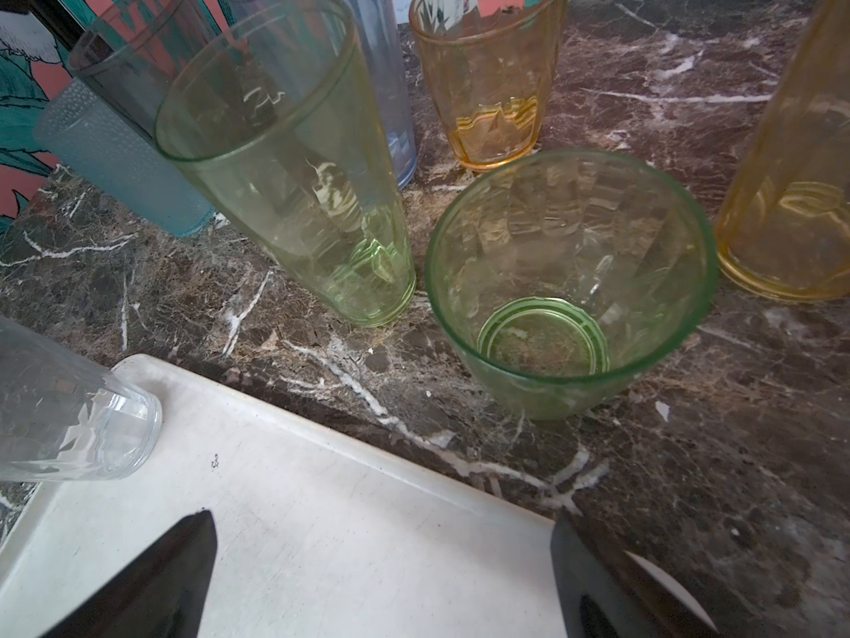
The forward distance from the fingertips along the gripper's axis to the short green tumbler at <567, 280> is 11.0 centimeters.
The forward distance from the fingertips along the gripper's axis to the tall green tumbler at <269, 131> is 5.9 centimeters.
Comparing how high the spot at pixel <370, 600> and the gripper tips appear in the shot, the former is lower.
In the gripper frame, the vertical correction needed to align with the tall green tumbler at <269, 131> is 8.9 centimeters up.
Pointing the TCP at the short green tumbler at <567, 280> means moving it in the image up.
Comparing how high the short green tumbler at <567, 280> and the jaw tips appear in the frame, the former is higher.
